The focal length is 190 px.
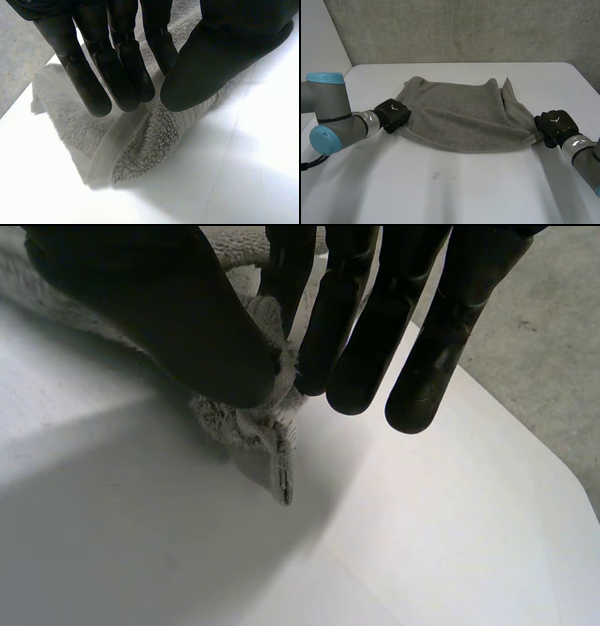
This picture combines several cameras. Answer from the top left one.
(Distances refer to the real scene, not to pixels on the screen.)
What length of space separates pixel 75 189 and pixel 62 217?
26 mm

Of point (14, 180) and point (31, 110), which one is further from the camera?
point (31, 110)

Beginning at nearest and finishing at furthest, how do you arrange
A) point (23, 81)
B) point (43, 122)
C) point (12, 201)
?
1. point (12, 201)
2. point (43, 122)
3. point (23, 81)

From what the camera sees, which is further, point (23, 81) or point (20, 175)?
point (23, 81)

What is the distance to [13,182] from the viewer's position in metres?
0.253

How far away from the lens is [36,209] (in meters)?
0.195

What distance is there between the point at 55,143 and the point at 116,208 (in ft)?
0.481

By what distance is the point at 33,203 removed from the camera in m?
0.203

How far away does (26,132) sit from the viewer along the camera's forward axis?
1.075 ft

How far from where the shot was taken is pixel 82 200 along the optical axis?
0.168 meters

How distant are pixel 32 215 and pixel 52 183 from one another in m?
0.034

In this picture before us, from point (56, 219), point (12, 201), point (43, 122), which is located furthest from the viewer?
point (43, 122)

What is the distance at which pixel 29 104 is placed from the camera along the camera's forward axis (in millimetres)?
407

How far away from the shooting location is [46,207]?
18.9 cm

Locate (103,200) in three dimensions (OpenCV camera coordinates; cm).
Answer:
(-3.9, 7.5, 15.7)

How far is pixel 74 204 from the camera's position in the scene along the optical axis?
170mm

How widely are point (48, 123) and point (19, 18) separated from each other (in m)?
0.357

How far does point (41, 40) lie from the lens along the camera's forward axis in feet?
1.694

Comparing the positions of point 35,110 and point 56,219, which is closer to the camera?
point 56,219

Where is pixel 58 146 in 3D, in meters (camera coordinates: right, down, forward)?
(-0.117, 0.044, 0.240)

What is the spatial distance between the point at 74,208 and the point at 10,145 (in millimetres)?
248

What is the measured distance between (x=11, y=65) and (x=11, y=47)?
0.045m

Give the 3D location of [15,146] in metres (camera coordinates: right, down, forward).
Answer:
(-0.229, 0.059, 0.319)
